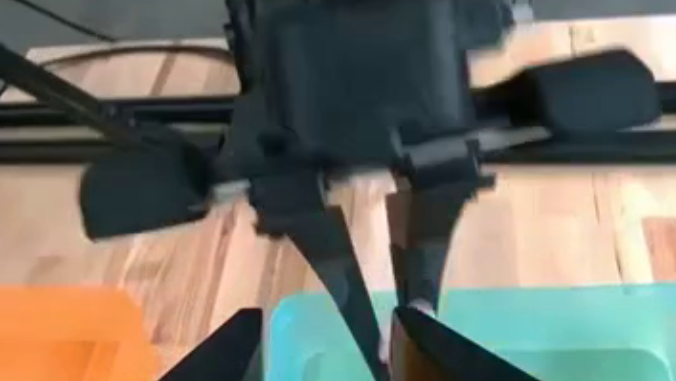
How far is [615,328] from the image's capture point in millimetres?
413

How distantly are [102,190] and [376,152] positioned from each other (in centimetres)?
9.1

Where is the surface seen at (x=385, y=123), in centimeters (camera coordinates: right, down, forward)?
(1.2, -1.7, 16.1)

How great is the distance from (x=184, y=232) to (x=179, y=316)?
83 millimetres

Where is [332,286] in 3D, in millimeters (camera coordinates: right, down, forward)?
(-3, 35, 225)

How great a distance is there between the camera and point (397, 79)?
0.519 feet

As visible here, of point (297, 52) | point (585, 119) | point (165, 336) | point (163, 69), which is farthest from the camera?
point (163, 69)

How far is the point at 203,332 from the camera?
458 millimetres

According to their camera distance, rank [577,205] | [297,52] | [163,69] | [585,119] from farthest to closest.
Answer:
[163,69], [577,205], [585,119], [297,52]

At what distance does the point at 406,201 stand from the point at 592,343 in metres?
0.265

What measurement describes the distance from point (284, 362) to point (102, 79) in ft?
1.335

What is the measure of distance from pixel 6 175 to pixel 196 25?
1674mm

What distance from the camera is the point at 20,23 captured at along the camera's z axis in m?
2.369

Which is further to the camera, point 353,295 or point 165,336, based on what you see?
point 165,336

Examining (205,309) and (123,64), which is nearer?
(205,309)

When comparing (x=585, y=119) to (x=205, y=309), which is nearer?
(x=585, y=119)

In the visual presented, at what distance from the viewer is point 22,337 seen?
46.4cm

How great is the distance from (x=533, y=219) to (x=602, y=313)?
0.104 metres

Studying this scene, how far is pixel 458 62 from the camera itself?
160 mm

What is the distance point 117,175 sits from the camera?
194mm

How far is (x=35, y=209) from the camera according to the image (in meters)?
0.556

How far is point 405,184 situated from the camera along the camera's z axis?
0.218 m

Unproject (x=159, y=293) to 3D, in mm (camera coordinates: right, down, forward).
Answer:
(-143, 83, 483)
